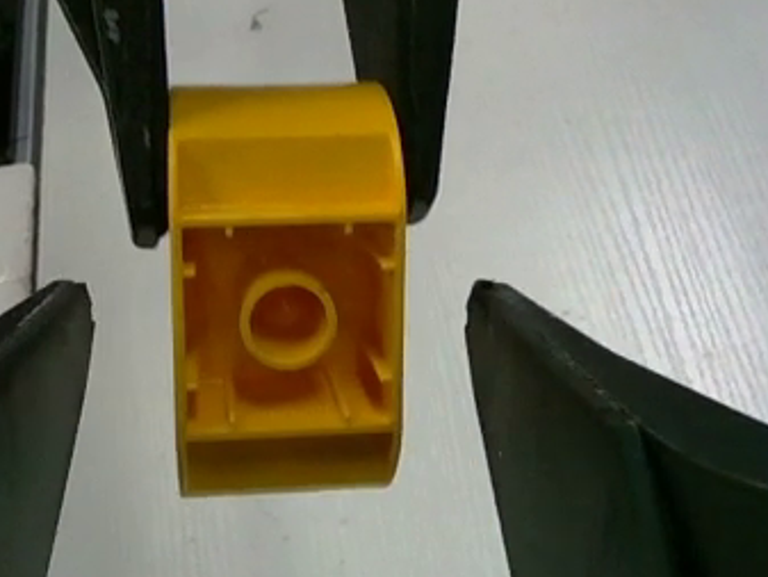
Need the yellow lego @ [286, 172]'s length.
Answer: 5.6 cm
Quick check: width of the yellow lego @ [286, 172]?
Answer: 3.1 cm
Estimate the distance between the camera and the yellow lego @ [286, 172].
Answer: 12.0 cm
